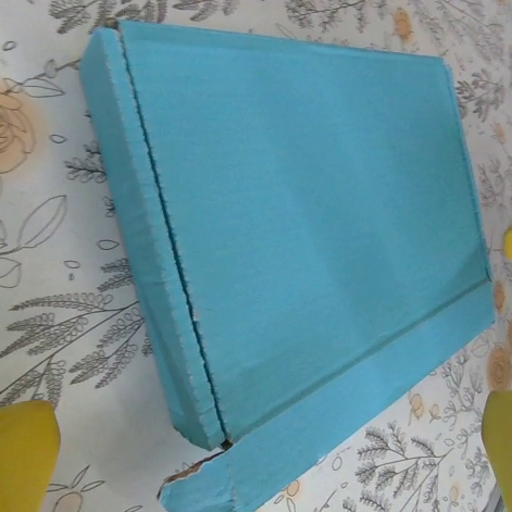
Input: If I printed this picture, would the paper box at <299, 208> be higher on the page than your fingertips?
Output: yep
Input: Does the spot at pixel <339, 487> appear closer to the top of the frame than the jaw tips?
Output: nope
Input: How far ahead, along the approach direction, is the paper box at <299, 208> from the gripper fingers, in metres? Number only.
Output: 0.082
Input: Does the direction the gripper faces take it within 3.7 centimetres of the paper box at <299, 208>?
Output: yep
